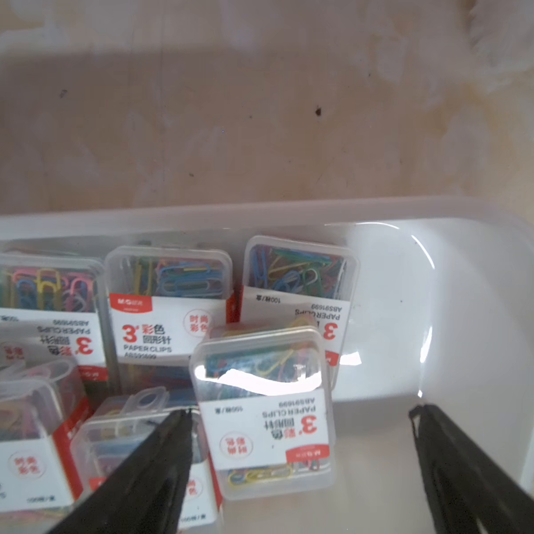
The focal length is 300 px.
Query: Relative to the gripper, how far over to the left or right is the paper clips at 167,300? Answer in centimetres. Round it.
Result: 6 centimetres left.
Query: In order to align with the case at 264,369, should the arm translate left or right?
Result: Left.
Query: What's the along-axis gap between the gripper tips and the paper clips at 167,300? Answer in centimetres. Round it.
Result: 5 centimetres.
